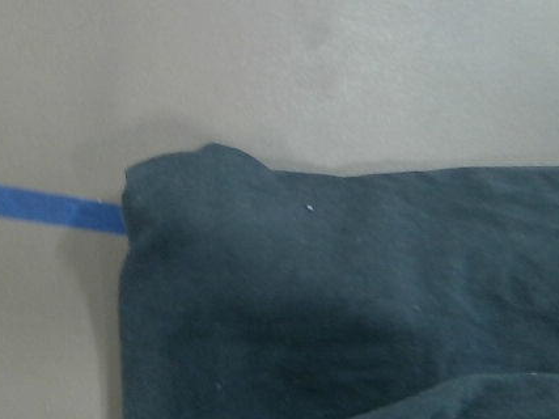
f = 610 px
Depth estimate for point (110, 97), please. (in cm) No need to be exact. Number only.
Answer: 21
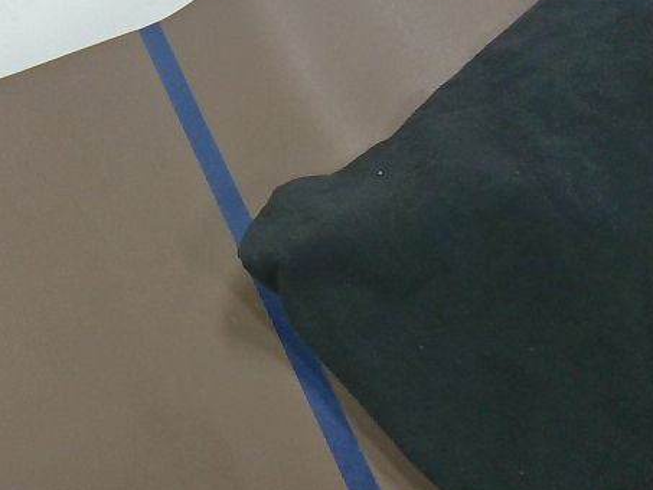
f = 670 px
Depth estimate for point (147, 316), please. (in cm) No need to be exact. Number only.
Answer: 26
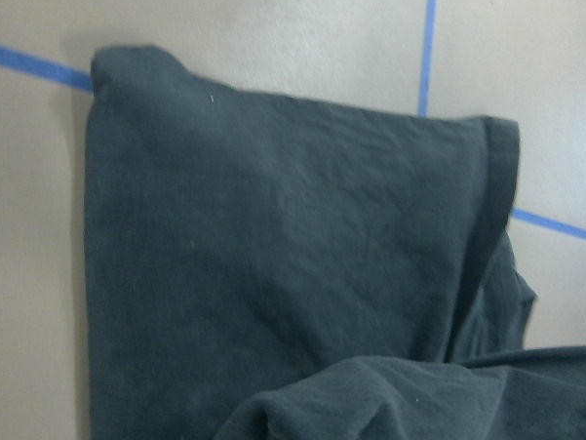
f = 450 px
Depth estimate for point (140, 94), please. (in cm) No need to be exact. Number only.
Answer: 25
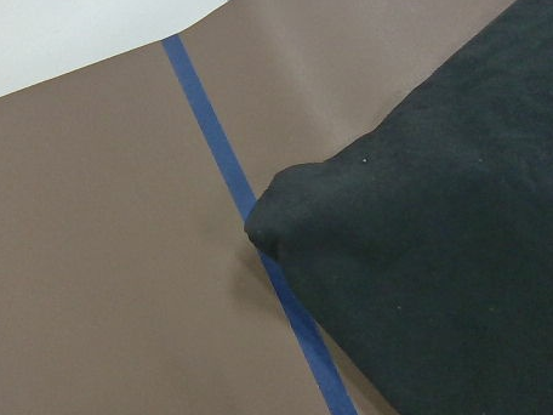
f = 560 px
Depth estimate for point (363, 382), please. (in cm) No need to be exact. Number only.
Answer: 24
